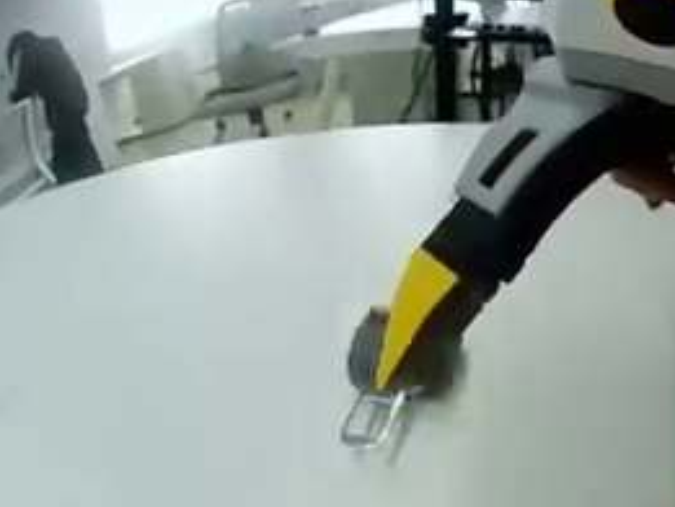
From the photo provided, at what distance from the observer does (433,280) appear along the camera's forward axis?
181mm

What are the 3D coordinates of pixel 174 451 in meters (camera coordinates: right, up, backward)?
(-0.091, -0.099, -0.273)

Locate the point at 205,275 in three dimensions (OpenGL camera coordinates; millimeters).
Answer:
(-105, -13, -432)

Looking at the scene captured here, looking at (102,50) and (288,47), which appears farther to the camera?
(102,50)

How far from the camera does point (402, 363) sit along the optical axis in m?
0.185

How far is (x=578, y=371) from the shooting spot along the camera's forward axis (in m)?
0.261

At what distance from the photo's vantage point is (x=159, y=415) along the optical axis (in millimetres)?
301

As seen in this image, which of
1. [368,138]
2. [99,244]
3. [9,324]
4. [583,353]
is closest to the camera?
[583,353]

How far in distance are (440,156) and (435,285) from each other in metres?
0.405

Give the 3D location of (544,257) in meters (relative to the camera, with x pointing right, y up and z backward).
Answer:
(0.141, 0.001, -0.362)

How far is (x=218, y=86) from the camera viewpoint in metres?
2.687

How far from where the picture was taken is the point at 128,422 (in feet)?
0.990

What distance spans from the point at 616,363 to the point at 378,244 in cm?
20.3

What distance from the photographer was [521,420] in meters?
0.240

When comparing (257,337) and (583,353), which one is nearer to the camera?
(583,353)

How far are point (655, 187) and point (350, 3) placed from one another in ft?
13.493

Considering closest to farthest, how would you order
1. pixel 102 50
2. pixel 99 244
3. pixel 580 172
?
pixel 580 172
pixel 99 244
pixel 102 50

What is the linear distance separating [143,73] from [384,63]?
2467mm

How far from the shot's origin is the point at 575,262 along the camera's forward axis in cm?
35.1

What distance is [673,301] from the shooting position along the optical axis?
299 mm

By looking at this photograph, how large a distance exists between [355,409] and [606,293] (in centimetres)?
17.6

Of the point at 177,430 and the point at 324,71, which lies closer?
the point at 177,430

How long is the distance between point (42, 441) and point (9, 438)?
41mm
